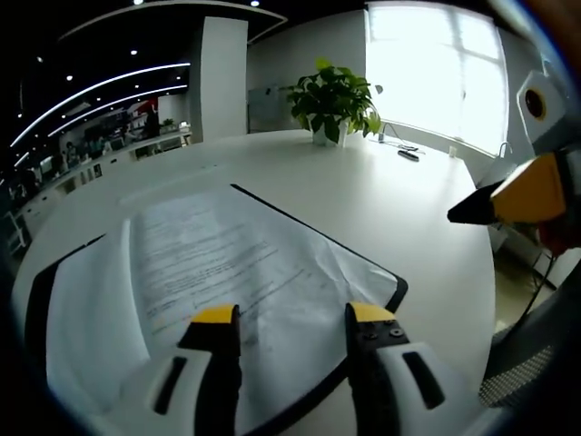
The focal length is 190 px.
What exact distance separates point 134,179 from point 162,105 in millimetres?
6423

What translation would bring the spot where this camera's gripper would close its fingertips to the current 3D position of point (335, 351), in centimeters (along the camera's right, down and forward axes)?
(2.2, 2.1, -2.3)

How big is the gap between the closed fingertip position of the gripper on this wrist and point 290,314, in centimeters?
0.7

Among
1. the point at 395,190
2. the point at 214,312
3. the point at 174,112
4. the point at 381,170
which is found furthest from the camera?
the point at 174,112

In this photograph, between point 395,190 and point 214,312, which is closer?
point 214,312

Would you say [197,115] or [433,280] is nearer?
[433,280]

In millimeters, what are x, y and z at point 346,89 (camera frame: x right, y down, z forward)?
(192, -462, 555)

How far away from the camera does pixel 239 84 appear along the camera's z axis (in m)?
2.246

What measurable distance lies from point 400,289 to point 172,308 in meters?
0.187

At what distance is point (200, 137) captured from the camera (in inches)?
92.20

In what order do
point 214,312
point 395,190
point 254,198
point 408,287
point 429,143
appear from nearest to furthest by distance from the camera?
point 214,312
point 408,287
point 254,198
point 395,190
point 429,143

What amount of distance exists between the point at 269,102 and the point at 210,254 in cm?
326.9

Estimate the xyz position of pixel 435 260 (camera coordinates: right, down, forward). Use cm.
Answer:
(16.0, 4.7, 16.8)

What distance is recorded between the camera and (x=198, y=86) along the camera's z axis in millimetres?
1928

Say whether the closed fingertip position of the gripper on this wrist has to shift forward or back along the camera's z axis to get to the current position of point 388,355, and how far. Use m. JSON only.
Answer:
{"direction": "back", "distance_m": 0.062}

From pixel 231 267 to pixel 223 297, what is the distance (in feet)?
0.105

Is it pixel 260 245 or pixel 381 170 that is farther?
pixel 381 170

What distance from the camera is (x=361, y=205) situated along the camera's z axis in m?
0.273

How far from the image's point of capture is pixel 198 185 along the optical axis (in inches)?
13.37

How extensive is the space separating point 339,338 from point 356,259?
0.080 metres

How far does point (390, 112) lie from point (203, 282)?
2.368m

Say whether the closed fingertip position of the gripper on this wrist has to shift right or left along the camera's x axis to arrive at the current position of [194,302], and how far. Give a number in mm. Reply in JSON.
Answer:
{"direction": "left", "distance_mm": 76}

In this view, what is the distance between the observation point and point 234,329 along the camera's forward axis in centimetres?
8.0

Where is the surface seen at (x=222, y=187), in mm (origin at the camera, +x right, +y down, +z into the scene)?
(-121, -53, 312)

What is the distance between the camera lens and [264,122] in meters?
3.103

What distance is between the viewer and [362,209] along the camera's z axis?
0.265m

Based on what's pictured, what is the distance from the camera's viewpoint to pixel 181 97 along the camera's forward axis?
4602 millimetres
